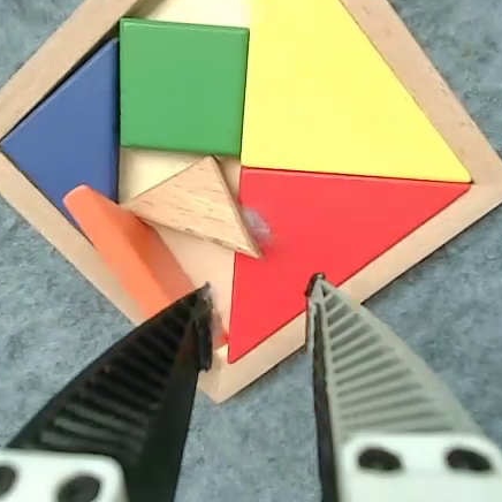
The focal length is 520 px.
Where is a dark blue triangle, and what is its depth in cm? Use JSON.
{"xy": [69, 139], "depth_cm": 15.4}
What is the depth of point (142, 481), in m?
0.079
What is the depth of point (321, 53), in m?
0.144
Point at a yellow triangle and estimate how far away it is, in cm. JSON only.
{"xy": [333, 77], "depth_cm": 14.6}
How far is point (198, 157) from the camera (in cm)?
15.8
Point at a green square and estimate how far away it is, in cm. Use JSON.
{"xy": [184, 86], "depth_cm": 14.7}
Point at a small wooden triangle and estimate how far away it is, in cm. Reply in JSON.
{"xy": [189, 204], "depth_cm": 15.7}
